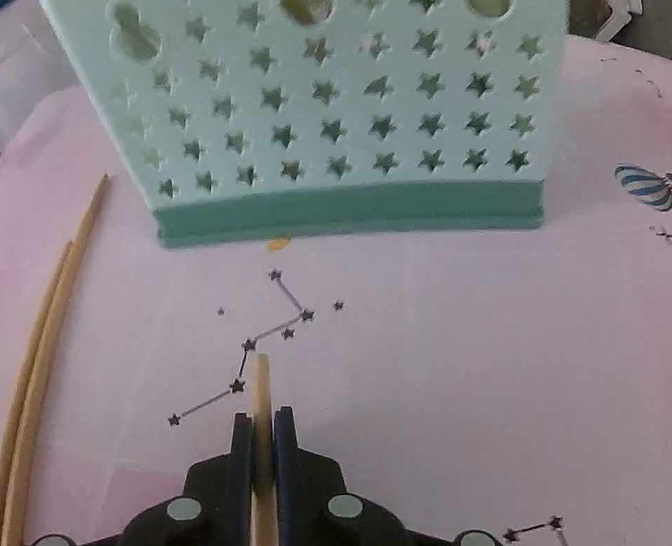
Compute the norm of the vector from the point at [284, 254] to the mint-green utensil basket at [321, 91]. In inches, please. About 2.9 inches.
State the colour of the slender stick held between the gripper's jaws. The stick held between the jaws is light tan.
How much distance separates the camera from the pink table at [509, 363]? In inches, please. About 5.5 inches.
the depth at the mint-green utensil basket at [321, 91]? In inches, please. About 5.6 inches.
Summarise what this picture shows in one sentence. A black gripper holds a thin wooden stick over a pink patterned surface, facing a green basket with star-shaped holes, while two more sticks lie to the left.
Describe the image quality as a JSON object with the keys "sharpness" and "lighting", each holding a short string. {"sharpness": "slightly soft", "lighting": "fairly even, without harsh glare"}
